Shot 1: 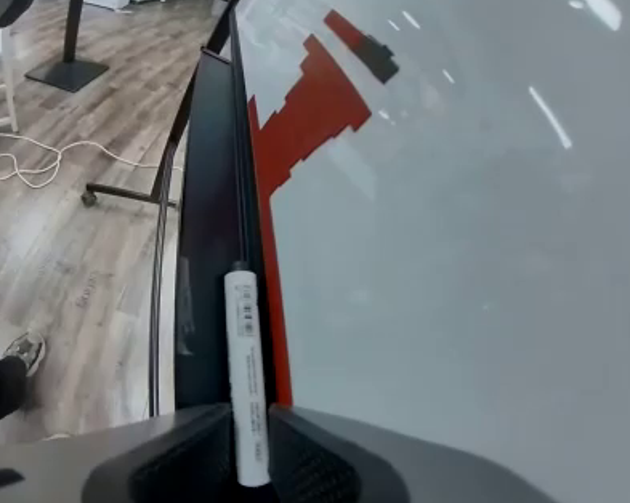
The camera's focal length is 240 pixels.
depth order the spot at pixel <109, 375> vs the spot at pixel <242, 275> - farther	the spot at pixel <109, 375>
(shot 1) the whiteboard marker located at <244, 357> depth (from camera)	10.4cm
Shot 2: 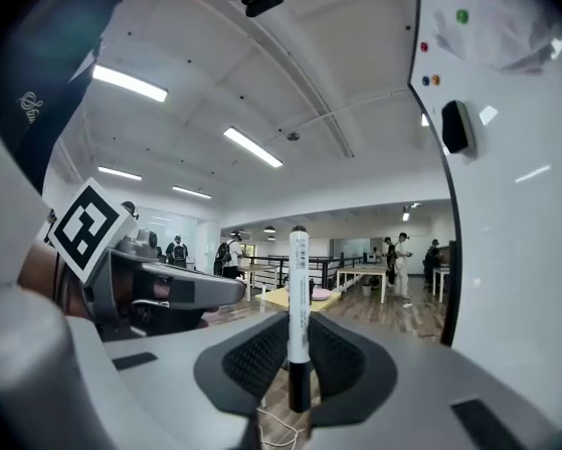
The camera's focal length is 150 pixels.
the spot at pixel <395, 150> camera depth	252.4cm
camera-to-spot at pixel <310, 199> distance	366.8cm
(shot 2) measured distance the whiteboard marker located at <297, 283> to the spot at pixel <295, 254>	2.2cm
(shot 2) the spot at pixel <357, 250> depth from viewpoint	436.2cm
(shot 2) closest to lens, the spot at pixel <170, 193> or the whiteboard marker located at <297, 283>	the whiteboard marker located at <297, 283>
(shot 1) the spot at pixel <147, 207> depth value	93.7cm
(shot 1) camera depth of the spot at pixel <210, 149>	16.4cm
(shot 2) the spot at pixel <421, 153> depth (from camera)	218.9cm
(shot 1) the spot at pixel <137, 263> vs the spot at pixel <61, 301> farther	the spot at pixel <137, 263>
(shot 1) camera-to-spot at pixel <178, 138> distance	67.6cm
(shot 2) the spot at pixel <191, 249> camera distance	515.3cm
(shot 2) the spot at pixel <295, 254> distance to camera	11.2cm
